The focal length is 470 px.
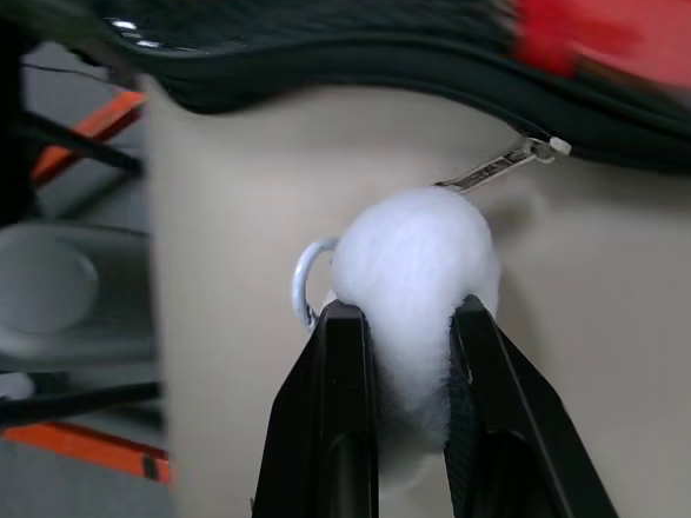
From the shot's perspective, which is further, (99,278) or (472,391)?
(99,278)

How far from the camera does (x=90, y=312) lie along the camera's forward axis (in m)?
0.254

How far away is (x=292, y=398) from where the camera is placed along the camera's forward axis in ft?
0.224

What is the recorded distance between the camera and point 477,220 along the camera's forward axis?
9.1 centimetres

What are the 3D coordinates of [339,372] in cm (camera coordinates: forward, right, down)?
(6.7, -0.1, 1.6)

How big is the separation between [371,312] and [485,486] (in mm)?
31

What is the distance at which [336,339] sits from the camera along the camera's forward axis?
0.239 feet

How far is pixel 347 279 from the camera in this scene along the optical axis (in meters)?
0.085

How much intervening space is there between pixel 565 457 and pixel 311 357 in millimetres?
38

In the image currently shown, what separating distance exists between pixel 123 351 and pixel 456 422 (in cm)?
25.1

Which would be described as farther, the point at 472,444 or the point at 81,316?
the point at 81,316

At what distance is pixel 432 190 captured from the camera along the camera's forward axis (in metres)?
0.094

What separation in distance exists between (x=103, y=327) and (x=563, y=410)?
0.840 ft

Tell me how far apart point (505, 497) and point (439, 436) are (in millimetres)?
18

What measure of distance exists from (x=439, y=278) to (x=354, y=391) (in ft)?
0.084

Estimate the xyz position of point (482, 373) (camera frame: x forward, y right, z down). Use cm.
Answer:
(6.7, 2.0, 1.7)

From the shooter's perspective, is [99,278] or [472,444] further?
[99,278]

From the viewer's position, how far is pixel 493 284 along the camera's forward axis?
0.093 metres

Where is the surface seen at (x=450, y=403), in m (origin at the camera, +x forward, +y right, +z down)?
(0.077, 0.017, 0.024)

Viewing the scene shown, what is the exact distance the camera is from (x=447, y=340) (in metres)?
0.077

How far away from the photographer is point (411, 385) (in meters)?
0.077
